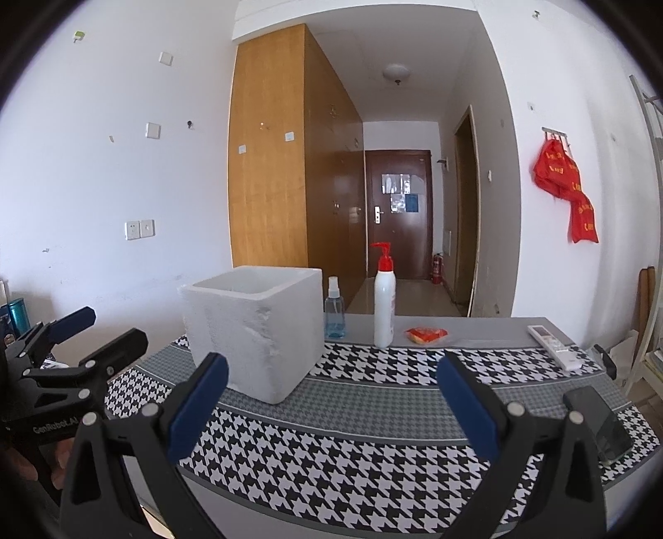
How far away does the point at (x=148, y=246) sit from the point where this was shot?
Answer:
1.02 m
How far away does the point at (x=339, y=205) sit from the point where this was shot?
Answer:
2.23 m
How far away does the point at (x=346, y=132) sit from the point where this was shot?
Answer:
2.43 m
